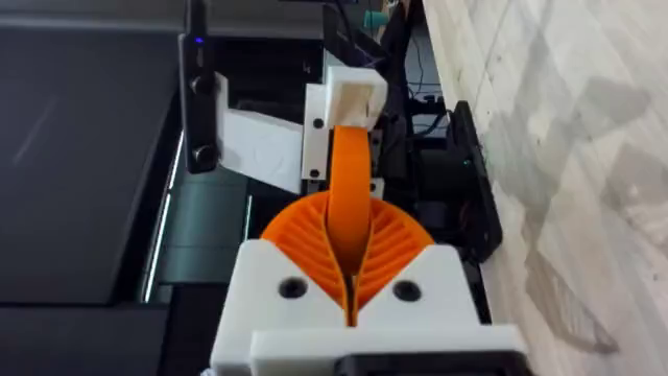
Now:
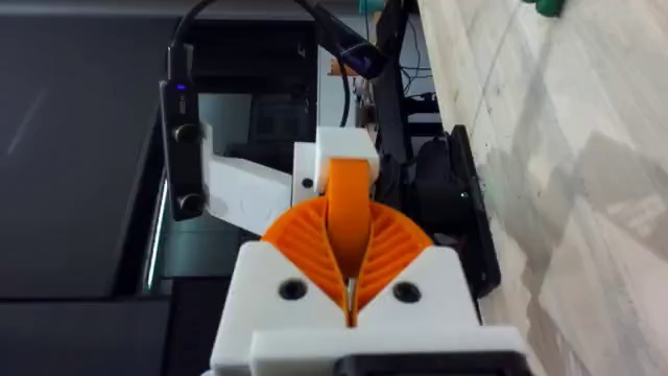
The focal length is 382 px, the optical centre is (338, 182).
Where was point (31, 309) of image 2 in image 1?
[28, 313]
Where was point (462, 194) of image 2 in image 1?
[465, 162]
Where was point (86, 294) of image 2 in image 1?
[84, 299]
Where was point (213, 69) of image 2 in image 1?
hidden
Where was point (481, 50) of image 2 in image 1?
[484, 25]
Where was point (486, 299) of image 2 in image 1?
[488, 261]
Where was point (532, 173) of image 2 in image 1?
[533, 127]
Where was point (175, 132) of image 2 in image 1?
[193, 84]
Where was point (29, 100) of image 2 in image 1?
[38, 107]
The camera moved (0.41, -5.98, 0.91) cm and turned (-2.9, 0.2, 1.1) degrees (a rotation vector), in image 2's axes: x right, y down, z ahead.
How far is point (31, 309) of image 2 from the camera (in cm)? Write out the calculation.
Same point in image 1: (28, 313)
Lens distortion: small
With the camera's turn undone = (28, 313) rotated by (2.9, -0.2, -1.1) degrees = (33, 298)
Shift in y = 298 − 309 = -11 px
Pixels from centre = 298 − 182 = 116 px
Depth = (focal length × move down − pixels from centre × move ahead) ÷ shift = (382 × (-5.98) − 116 × 0.91) ÷ (-11) = (-2284.36 − 105.56) ÷ (-11) = -2389.92 ÷ (-11) = 217.3 cm
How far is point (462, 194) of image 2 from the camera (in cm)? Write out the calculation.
Same point in image 1: (465, 162)
Lens distortion: small
With the camera's turn undone = (465, 162) rotated by (2.9, -0.2, -1.1) degrees = (463, 140)
Shift in y = 140 − 194 = -54 px
Pixels from centre = 140 − 182 = -42 px
Depth = (focal length × move down − pixels from centre × move ahead) ÷ shift = (382 × (-5.98) − (-42) × 0.91) ÷ (-54) = (-2284.36 − (-38.22)) ÷ (-54) = -2246.14 ÷ (-54) = 41.6 cm
